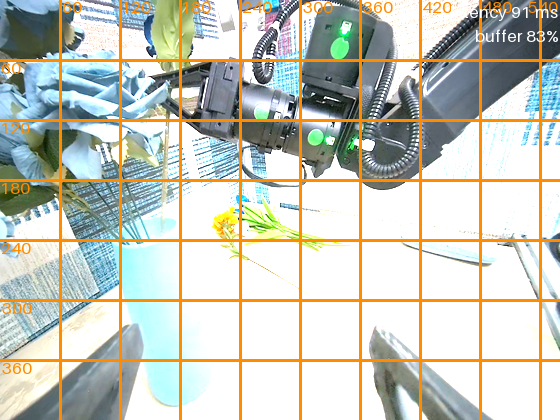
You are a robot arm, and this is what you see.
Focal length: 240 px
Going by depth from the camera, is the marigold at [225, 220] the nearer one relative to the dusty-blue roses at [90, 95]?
no
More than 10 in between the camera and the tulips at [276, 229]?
yes
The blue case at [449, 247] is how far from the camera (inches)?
20
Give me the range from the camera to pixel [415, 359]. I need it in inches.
3
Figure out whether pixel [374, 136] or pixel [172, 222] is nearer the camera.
pixel [374, 136]
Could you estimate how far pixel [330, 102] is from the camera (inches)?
9
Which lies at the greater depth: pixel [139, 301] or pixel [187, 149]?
pixel [187, 149]
